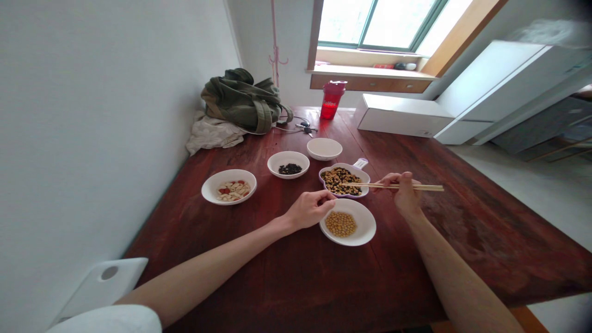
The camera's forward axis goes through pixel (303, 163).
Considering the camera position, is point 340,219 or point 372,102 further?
point 372,102

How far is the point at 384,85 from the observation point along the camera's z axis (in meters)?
1.74

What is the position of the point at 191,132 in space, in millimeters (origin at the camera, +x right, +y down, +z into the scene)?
(-389, -143, 507)

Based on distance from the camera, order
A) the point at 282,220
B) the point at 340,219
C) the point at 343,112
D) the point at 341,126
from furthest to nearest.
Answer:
1. the point at 343,112
2. the point at 341,126
3. the point at 340,219
4. the point at 282,220

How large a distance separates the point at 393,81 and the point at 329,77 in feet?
2.48

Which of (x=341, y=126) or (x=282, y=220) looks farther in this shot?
(x=341, y=126)

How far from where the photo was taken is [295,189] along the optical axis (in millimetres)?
423

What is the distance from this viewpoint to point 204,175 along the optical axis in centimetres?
42.9

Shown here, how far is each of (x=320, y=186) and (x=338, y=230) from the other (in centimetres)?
15.8

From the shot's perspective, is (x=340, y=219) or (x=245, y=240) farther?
(x=340, y=219)

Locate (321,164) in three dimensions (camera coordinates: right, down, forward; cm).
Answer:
(5.9, 0.4, 48.8)

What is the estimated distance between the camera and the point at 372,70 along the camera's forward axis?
5.608ft

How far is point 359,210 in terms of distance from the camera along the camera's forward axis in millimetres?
338

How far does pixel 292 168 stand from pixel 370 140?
0.40 meters

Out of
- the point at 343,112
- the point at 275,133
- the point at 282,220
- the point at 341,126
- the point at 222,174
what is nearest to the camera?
the point at 282,220

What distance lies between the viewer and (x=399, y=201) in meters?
0.31

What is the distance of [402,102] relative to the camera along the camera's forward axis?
0.66m

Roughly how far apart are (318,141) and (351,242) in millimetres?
374

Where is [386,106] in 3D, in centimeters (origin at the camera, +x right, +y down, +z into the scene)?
(34.7, -32.2, 61.4)

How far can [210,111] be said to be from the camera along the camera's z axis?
51.9cm

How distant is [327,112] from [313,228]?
2.109ft

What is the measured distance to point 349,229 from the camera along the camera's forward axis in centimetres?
33.3

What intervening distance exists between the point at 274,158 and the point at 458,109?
7.594 ft
